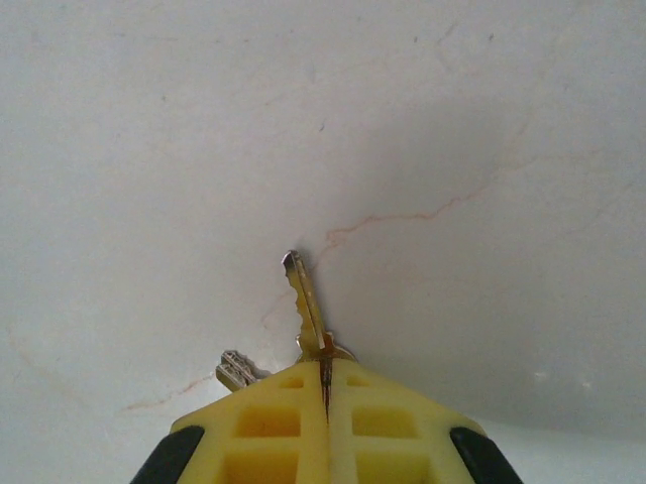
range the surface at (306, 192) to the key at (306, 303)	2.6 cm
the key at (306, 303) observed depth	9.2 cm
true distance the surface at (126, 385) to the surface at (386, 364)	7.6 cm
